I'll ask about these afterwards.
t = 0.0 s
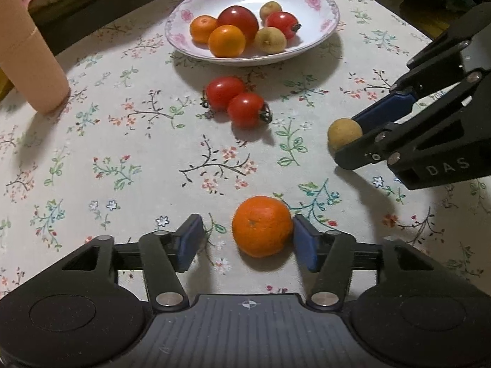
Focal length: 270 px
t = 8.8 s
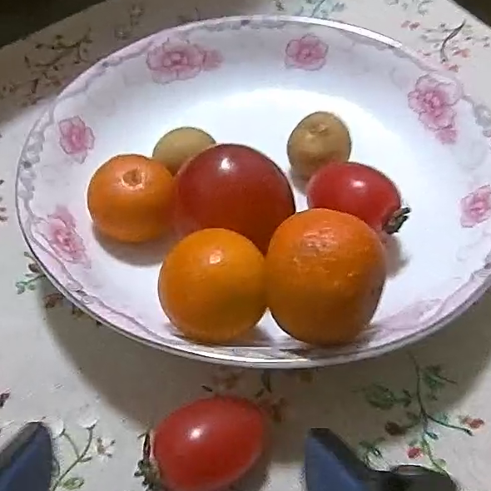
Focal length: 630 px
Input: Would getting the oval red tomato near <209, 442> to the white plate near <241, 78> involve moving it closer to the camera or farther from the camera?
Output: farther
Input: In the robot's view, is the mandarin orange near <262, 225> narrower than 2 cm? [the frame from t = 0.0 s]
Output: no
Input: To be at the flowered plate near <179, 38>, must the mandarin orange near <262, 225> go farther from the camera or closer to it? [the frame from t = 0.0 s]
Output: farther
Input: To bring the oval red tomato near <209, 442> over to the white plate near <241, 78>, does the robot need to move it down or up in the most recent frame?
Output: up
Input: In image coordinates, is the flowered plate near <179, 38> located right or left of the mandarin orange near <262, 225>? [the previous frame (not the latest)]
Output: left
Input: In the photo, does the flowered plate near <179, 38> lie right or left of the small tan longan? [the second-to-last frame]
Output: left
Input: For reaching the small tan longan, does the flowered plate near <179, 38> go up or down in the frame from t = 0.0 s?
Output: down
